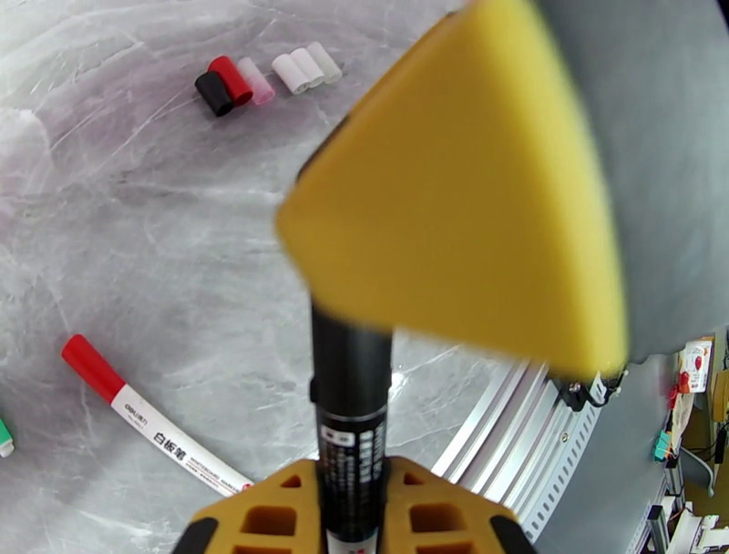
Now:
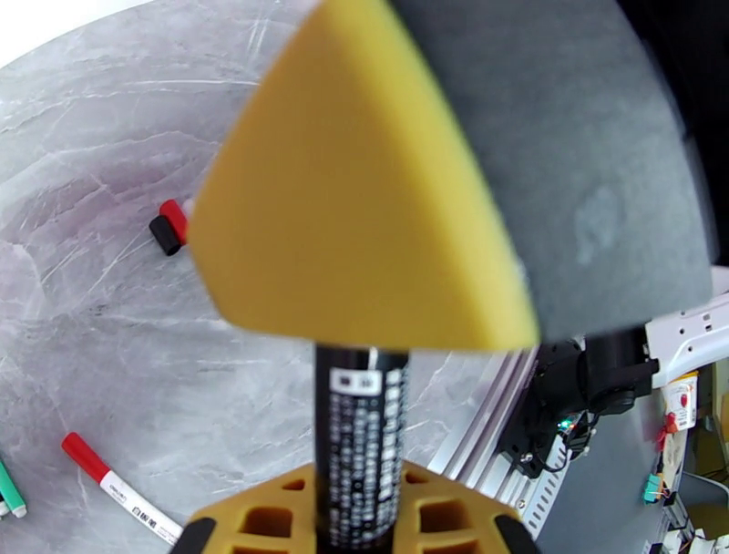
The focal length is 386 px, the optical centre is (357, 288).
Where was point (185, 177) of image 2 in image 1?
[239, 38]
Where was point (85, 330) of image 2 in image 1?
[103, 201]
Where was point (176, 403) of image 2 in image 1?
[217, 292]
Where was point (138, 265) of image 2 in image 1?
[178, 126]
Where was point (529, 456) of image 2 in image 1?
[577, 385]
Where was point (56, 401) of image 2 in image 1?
[57, 294]
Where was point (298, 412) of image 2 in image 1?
hidden
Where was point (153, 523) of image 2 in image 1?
[181, 454]
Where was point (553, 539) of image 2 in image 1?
[583, 480]
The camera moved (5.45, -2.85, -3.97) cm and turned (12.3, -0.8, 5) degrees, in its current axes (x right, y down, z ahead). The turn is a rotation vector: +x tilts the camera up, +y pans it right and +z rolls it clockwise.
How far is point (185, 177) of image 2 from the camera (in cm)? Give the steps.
Match in image 1: (239, 38)
Lens distortion: too large to triangulate
Depth by eye ≈ 31.1 cm
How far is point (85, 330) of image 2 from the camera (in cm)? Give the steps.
Match in image 1: (103, 201)
Lens distortion: too large to triangulate
Depth by eye ≈ 22.6 cm
